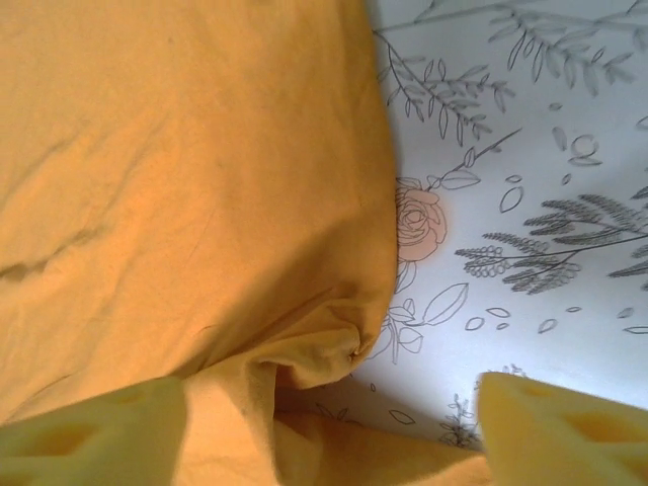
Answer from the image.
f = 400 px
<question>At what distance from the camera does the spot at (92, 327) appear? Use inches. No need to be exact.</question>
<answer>about 9 in</answer>
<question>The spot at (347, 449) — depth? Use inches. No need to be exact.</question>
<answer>about 6 in</answer>
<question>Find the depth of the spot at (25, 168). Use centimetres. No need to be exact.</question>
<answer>about 25 cm</answer>
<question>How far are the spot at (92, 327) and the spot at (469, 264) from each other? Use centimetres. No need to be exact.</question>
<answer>about 23 cm</answer>
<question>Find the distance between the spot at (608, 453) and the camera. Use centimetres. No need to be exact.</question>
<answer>about 6 cm</answer>
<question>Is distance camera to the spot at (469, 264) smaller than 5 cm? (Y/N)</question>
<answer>N</answer>
